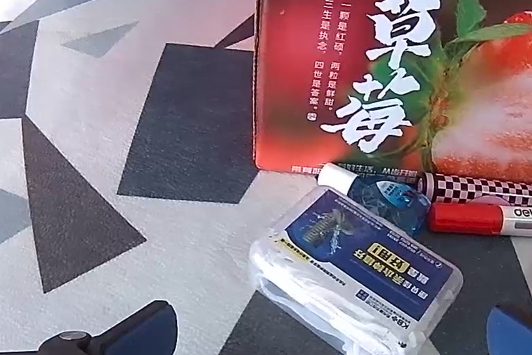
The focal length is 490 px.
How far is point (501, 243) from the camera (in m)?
0.241
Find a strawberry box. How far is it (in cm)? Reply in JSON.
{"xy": [438, 26], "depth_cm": 19.0}
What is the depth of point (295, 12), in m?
0.186
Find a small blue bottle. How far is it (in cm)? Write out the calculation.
Location: (384, 196)
Edges: (327, 164), (425, 218)
Size in the image = √((425 − 327)² + (218 − 164)²) = 112 px
Physical size ≈ 5.5 cm
Distance = focal length × physical size / size in the image = 490 × 5.5 / 112 = 24.1 cm
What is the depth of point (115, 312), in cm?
18.5
